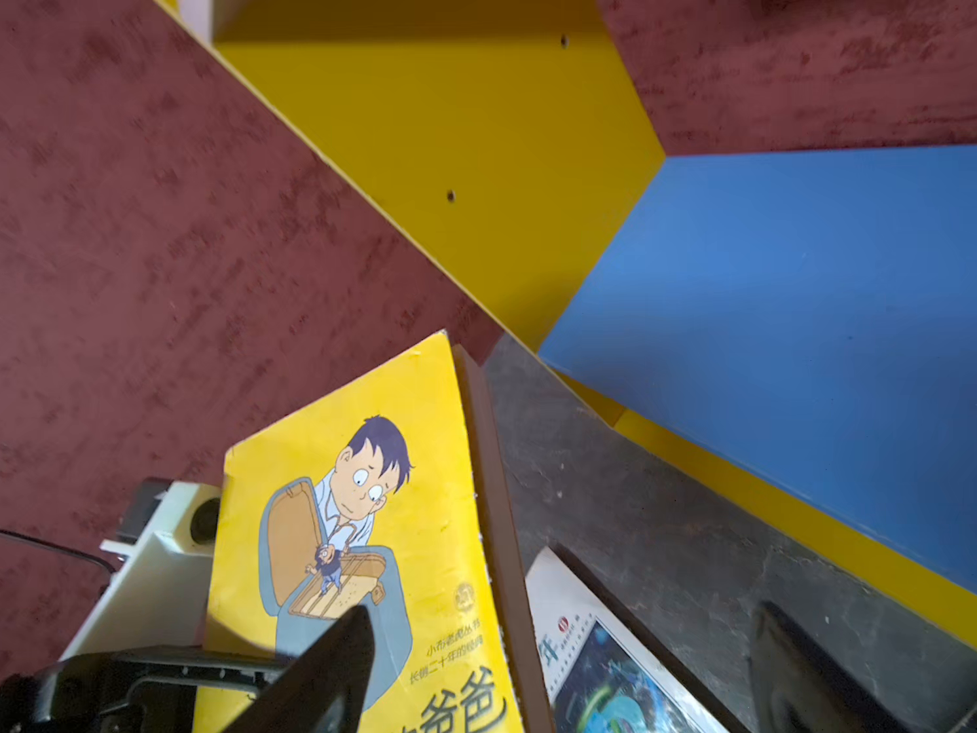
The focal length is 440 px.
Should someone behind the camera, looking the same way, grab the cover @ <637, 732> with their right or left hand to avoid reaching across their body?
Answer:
Right
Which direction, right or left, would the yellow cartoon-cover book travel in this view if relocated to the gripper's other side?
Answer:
Right
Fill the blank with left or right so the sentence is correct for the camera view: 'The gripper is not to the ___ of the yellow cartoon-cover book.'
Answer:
Left
